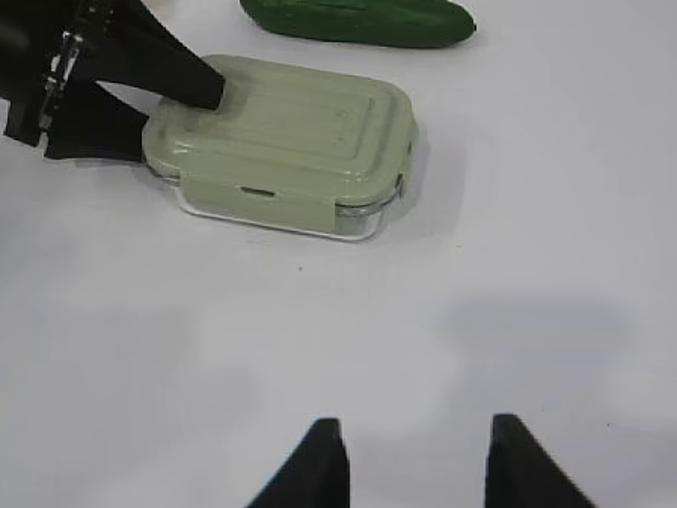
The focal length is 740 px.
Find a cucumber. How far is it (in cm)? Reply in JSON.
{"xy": [317, 8], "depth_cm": 53.9}
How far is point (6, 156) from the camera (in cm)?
47.0
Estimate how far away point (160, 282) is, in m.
0.422
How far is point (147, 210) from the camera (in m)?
0.453
